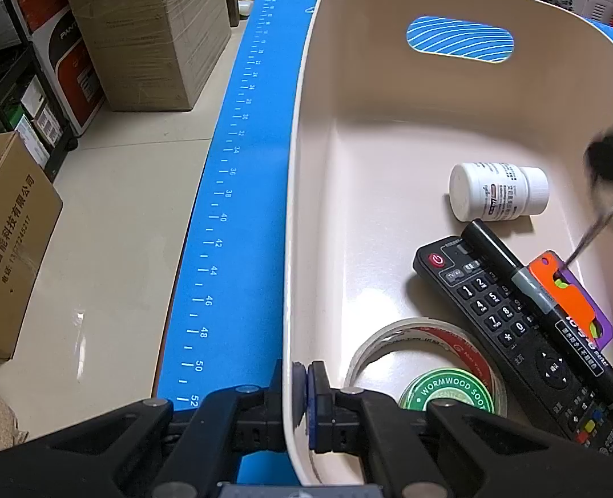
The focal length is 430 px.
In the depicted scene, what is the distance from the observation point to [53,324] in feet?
2.344

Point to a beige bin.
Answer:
[301,181]

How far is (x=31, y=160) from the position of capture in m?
0.739

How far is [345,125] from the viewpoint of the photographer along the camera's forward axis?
1.009ft

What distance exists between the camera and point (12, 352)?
67.5 centimetres

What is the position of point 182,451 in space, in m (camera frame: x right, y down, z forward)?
(-0.023, 0.037, 0.069)

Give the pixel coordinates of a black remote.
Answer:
[518,341]

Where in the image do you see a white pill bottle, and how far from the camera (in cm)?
(498,191), 24.0 cm

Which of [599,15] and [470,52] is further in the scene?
[599,15]

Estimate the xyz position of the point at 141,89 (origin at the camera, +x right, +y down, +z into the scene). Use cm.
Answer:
(-41.5, -40.9, 97.5)

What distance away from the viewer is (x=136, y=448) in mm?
69

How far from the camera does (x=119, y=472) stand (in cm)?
6.1

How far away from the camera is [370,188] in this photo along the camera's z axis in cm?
28.5

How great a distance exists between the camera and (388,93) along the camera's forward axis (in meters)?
0.303

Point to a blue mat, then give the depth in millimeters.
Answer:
(233, 170), 297 millimeters

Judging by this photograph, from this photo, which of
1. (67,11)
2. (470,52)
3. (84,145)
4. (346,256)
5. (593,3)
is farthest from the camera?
(593,3)

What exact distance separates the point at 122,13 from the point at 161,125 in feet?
1.024

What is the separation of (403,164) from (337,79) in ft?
0.250

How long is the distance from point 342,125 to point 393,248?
106 mm

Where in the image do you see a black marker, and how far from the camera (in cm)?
(552, 312), 20.2 cm

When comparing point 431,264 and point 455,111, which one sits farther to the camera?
point 455,111

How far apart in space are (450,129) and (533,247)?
0.116 metres
